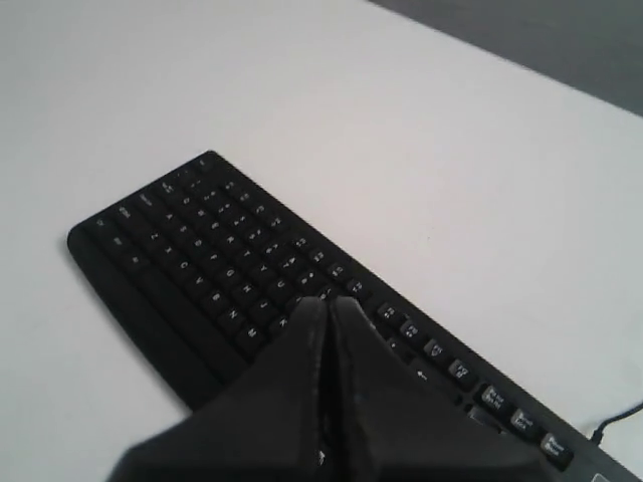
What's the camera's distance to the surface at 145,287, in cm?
About 34.6 centimeters.
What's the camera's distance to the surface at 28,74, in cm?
About 54.5 centimeters.
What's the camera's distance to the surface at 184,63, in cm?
About 57.4 centimeters.
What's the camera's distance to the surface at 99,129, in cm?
About 48.6 centimeters.
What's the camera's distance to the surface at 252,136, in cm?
About 49.2 centimeters.
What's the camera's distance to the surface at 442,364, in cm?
About 31.5 centimeters.
